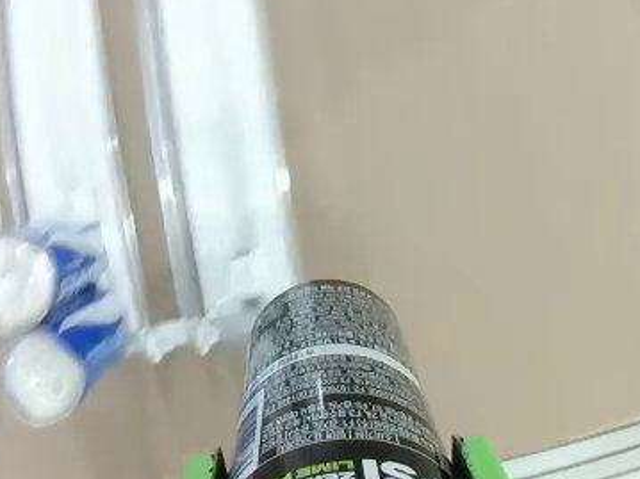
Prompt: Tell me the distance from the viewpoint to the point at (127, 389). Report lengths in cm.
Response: 46.5 centimetres

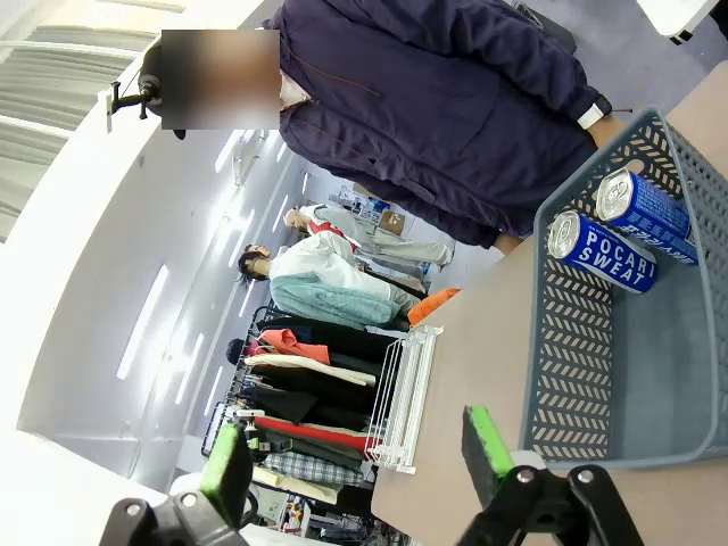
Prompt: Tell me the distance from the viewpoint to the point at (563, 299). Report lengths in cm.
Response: 45.9 centimetres

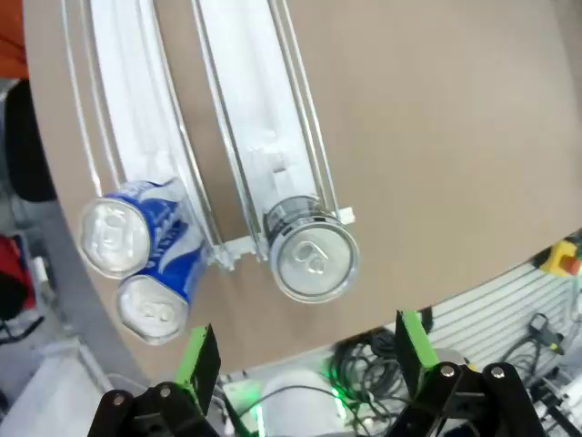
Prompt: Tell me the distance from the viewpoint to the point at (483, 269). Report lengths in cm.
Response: 39.9 centimetres

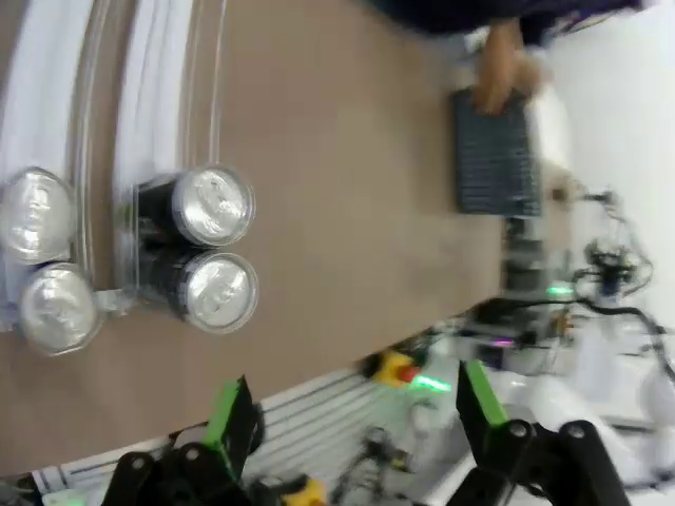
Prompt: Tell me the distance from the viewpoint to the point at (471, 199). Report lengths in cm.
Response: 78.4 centimetres

